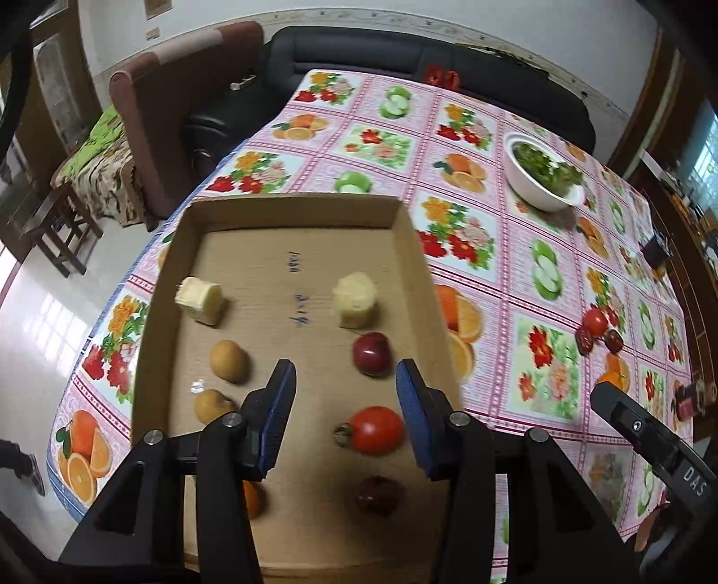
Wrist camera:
Going straight from the pale cut chunk seen at (x=199, y=298) to the orange seen at (x=251, y=499) covers 140 millimeters.
The point at (x=256, y=145) sits 335 millimeters from the camera.
Between the tomato seen at (x=374, y=428) and the pale cut chunk seen at (x=199, y=298), the one lying at greater depth is the pale cut chunk.
From where the picture was taken, the point at (x=501, y=313) is about 231 millimeters away.
The offset in depth of the table seen at (x=493, y=251) relative to the orange seen at (x=251, y=499) is 141 millimeters.
Comparing how far the point at (x=501, y=197) and the point at (x=250, y=325) are from the camera, the farther is the point at (x=501, y=197).
From where the picture was taken, the cardboard box seen at (x=287, y=215) is about 248 millimeters away.
